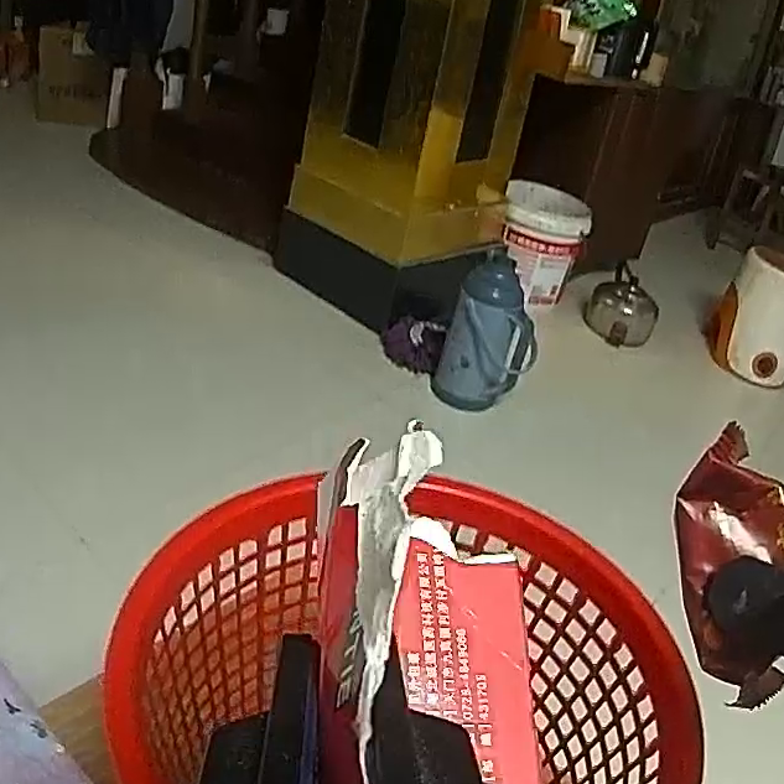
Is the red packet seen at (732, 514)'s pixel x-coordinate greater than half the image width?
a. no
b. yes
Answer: b
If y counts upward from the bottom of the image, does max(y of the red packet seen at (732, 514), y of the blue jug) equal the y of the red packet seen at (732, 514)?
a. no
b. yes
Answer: a
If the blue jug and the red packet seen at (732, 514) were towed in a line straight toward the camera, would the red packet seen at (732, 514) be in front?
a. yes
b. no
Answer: a
